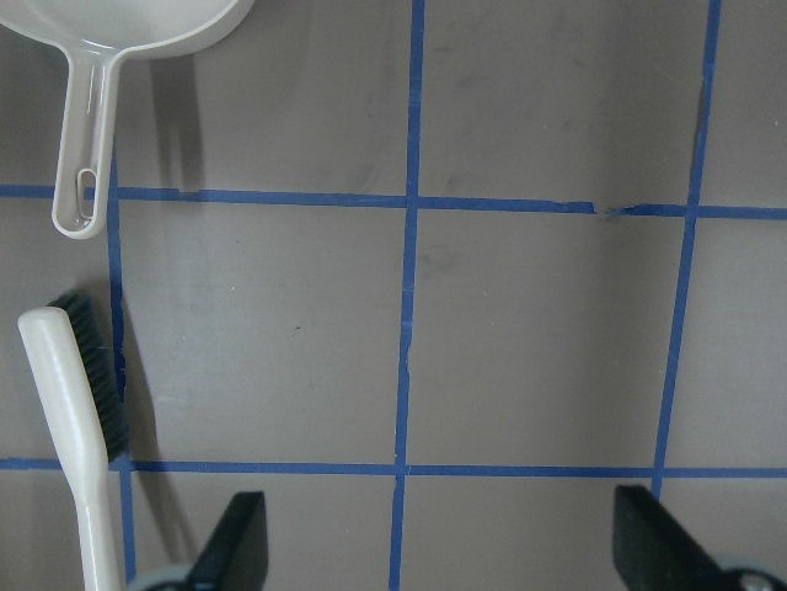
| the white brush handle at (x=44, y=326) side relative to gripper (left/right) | left |
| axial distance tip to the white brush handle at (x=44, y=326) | 0.264 m |
